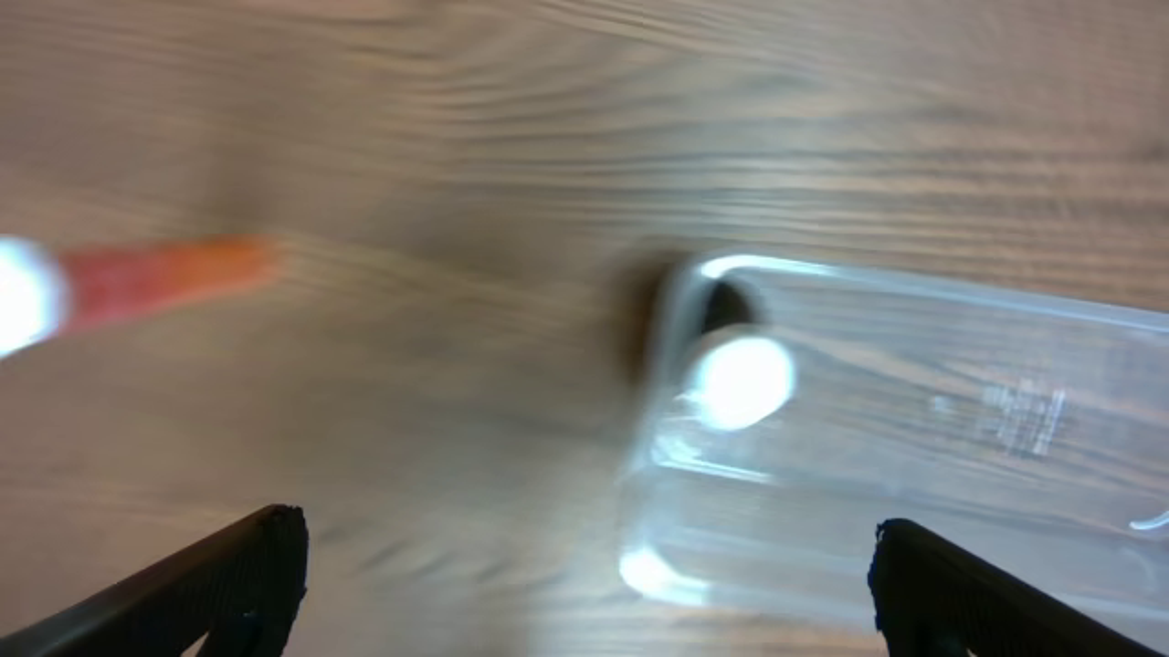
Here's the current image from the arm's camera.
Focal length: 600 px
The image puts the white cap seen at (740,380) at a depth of 19.0 cm.
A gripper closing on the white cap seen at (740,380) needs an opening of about 3.1 cm.
